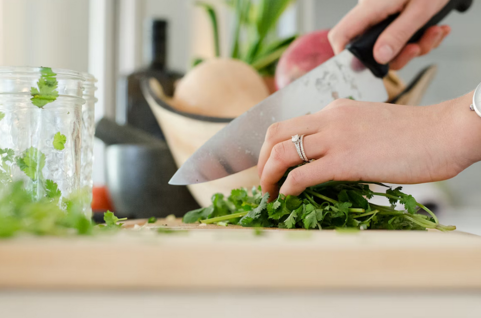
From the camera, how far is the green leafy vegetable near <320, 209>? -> 0.499 m, roughly.
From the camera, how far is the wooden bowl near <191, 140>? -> 0.697 m, roughly.
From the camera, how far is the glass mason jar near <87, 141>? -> 0.558 m, roughly.
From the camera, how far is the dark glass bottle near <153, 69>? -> 0.895 m, roughly.
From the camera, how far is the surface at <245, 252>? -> 0.397 m, roughly.
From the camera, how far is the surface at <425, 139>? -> 0.499 m, roughly.
